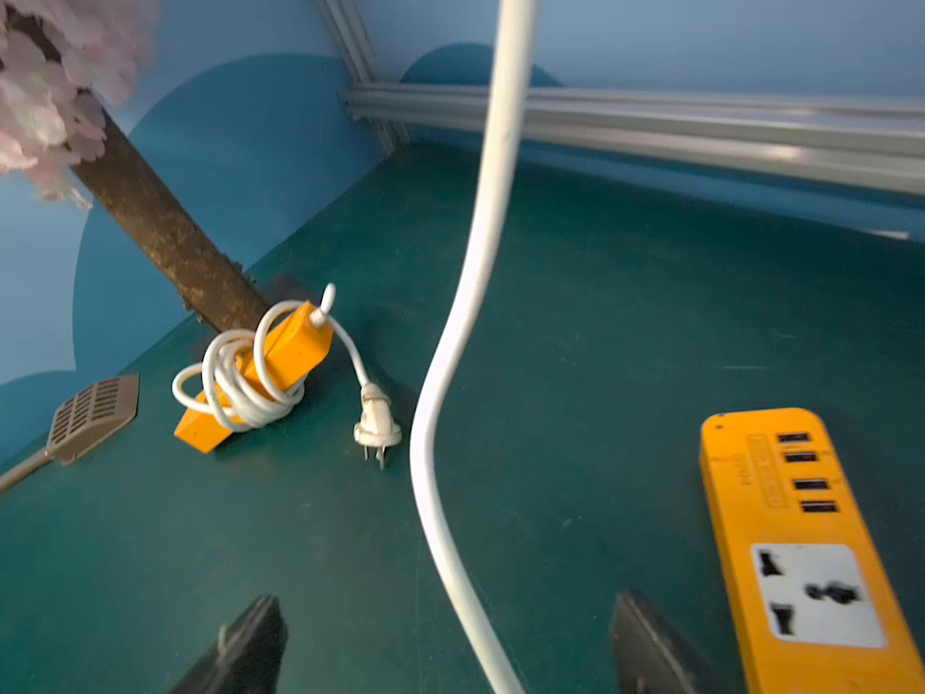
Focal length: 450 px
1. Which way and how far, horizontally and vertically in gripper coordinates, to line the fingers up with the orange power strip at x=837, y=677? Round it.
6 in to the right; 3 in down
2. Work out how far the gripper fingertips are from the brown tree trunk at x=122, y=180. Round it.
18 in
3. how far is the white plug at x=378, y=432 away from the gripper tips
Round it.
9 in
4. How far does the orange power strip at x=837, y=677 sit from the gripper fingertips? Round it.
6 in
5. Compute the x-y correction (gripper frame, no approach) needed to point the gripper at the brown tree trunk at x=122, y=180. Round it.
11 in to the left; 2 in up
